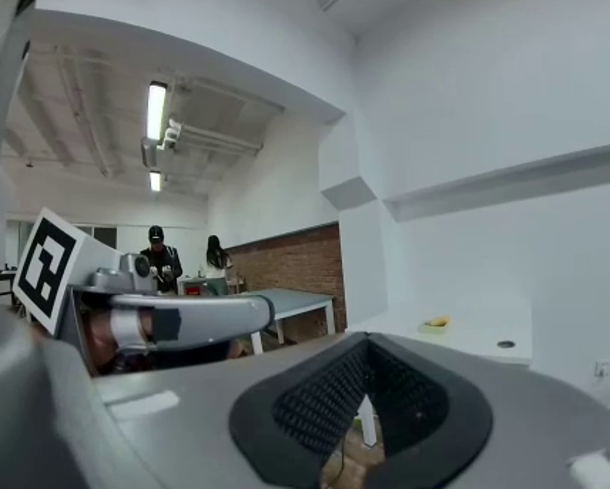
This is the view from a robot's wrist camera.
Prompt: From the camera's point of view, how much farther is the spot at pixel [284, 233] than the spot at pixel [395, 177] in inches? Format: JSON
Response: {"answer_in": 51.7}

Prompt: From the camera's point of view, how much farther is the spot at pixel [260, 156] than the spot at pixel [443, 46] in inches? Format: JSON
Response: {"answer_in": 98.7}

Prompt: From the camera's point of view, how much farther is the spot at pixel [446, 260] than the spot at pixel [483, 153] in inches? Format: JSON
Response: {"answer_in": 13.4}

Prompt: Estimate depth: the spot at pixel [555, 231]. [inches] Format: JSON
Response: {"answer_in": 23.7}

